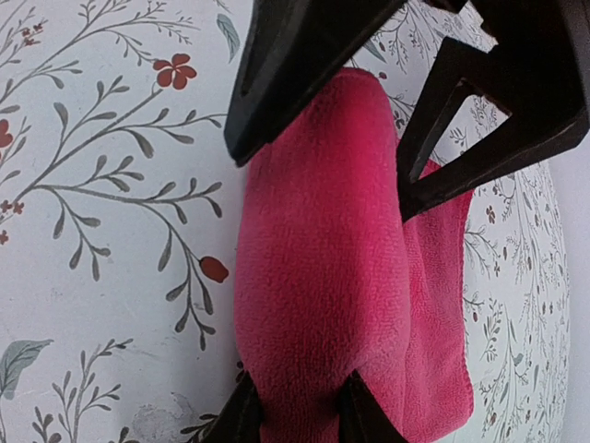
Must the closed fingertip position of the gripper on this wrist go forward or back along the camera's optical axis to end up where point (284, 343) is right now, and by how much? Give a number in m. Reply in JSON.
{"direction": "back", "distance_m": 0.018}

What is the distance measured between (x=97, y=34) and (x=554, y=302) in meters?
0.513

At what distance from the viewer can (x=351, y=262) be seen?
7.5cm

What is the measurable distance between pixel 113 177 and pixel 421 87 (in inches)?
8.43

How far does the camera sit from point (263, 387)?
7.5 centimetres

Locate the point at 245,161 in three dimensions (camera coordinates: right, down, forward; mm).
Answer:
(-12, -14, 75)

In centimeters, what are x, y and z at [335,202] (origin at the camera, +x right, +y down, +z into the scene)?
(1.0, -0.4, 7.8)

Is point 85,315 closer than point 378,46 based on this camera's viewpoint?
Yes

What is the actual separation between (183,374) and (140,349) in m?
0.017

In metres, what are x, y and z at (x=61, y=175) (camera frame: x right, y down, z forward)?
(-0.079, -0.015, 0.085)

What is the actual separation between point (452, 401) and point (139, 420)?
6.28 inches

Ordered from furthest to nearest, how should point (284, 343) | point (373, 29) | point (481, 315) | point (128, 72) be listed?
point (481, 315) → point (128, 72) → point (284, 343) → point (373, 29)

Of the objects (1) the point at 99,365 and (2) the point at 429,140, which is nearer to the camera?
(1) the point at 99,365

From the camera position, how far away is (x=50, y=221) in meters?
0.081

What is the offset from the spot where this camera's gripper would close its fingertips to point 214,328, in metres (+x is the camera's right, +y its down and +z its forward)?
(-0.030, -0.014, 0.010)

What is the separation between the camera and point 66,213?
0.085m

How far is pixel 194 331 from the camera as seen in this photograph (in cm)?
9.9

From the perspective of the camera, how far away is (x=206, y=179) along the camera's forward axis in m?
0.113

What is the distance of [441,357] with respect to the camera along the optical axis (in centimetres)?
15.0

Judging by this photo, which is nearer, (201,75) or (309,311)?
(309,311)

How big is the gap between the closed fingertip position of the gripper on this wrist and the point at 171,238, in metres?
0.064

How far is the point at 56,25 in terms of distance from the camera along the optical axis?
3.47 inches

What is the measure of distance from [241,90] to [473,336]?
0.209 metres

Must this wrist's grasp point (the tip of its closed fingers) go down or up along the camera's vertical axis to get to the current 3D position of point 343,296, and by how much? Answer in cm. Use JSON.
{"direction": "up", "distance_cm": 3.4}

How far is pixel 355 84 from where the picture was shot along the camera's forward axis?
8.4 centimetres

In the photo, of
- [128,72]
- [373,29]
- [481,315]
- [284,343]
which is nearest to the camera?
[373,29]

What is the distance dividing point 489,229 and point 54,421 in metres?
0.290
